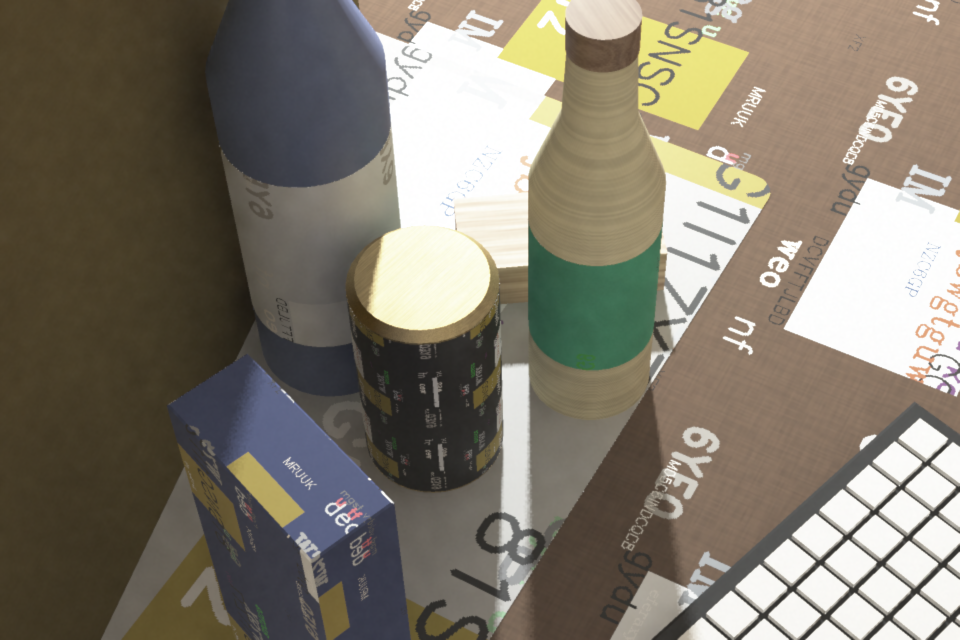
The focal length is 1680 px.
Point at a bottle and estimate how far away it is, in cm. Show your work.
Location: (595, 224)
Edge pixels: (528, 210), (663, 210)
Size in pixels = 663 − 528 = 135 px
Actual size ≈ 5.8 cm
Distance = focal length × actual size / size in pixels = 1680 × 5.8 / 135 = 72.2 cm
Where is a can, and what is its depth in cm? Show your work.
Location: (428, 356)
Edge pixels: (355, 361), (501, 356)
Size in pixels = √((501 − 355)² + (361 − 356)²) = 146 px
Actual size ≈ 6.4 cm
Distance = focal length × actual size / size in pixels = 1680 × 6.4 / 146 = 73.6 cm
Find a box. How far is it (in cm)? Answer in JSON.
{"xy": [287, 516], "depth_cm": 57.5}
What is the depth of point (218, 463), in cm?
59.2
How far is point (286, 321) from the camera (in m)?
0.788
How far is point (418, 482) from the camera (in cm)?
78.1
